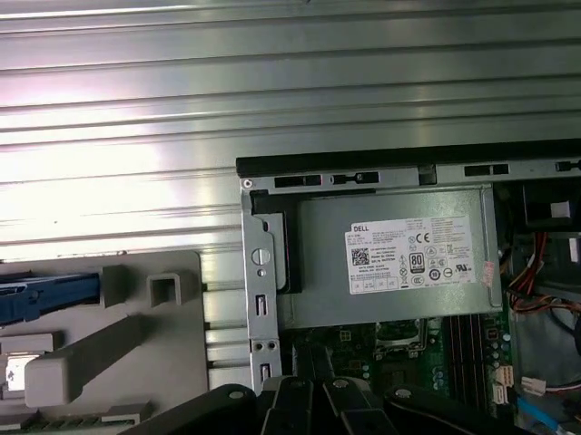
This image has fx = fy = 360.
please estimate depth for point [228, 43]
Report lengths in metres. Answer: 0.382
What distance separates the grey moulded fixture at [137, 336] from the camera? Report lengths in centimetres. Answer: 35.2
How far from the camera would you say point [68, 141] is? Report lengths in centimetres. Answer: 37.3
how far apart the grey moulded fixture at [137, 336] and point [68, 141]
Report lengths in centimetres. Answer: 21.5
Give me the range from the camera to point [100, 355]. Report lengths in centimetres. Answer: 27.2
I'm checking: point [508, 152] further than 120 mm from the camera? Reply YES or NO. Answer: YES
